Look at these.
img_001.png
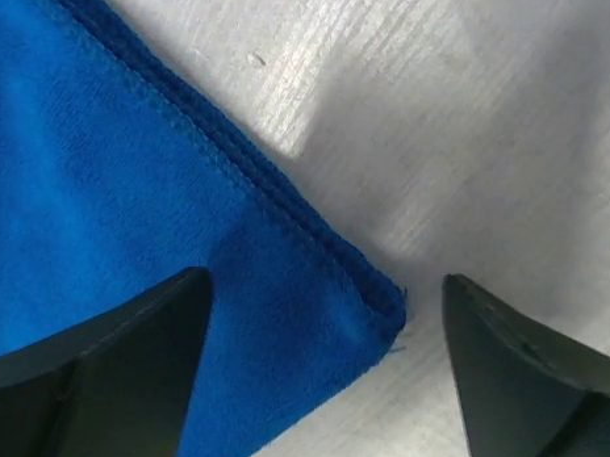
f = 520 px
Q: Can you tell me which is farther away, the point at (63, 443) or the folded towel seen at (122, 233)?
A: The folded towel seen at (122, 233).
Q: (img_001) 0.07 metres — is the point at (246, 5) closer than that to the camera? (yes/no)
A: No.
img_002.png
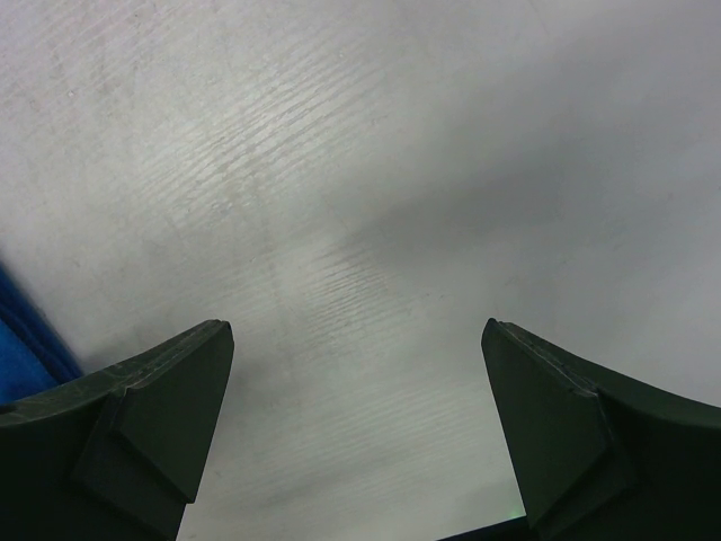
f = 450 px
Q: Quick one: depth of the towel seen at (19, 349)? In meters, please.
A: 0.231 metres.
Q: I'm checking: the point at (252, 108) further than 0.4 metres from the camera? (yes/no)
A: No.
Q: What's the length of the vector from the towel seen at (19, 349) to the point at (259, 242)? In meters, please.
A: 0.145 metres.
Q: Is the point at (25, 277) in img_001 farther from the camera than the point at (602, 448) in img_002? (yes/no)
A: Yes.
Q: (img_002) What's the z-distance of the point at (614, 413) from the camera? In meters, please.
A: 0.076 metres.
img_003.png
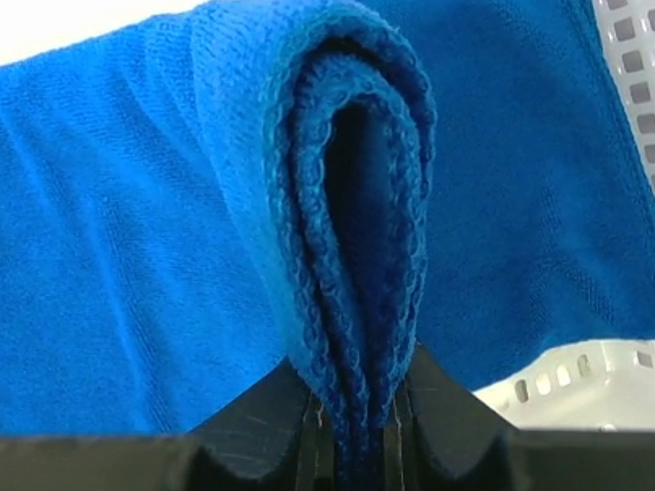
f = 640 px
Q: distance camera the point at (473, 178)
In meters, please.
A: 0.224 metres.
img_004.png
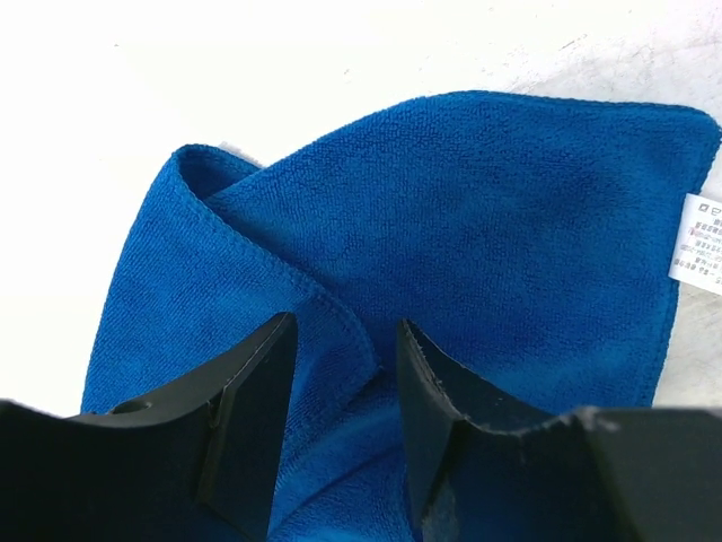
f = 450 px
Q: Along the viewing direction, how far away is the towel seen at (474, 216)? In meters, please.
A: 0.141 metres.
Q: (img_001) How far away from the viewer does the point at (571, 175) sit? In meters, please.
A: 0.129 metres.
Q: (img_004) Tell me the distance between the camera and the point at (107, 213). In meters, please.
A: 0.170 metres.
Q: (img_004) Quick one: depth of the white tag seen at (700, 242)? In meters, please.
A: 0.133 metres.
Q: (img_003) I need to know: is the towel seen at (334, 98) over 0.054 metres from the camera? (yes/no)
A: Yes.
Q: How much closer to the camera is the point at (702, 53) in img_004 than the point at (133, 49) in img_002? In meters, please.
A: 0.060 metres.
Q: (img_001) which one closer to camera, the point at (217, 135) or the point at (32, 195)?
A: The point at (217, 135).
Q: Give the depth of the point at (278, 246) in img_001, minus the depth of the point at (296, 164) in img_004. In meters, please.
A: 0.022 metres.
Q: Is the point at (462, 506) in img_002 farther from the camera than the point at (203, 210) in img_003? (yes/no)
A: Yes.
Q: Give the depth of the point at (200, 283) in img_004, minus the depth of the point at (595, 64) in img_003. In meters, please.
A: -0.050 metres.
